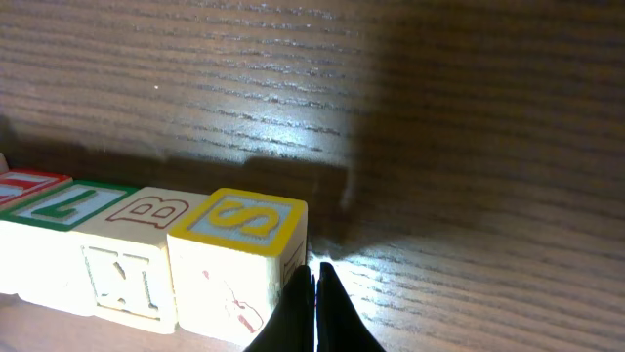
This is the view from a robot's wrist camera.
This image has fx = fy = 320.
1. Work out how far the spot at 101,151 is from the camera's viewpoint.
It's 11 cm away.
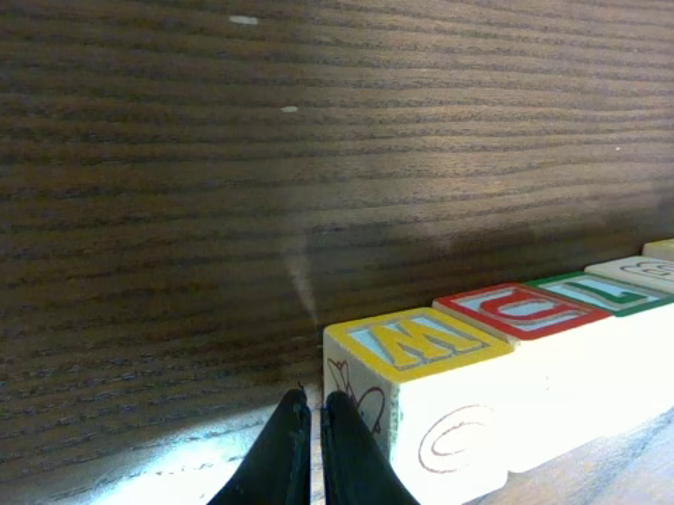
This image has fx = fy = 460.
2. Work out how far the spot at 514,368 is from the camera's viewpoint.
It's 9 cm away.
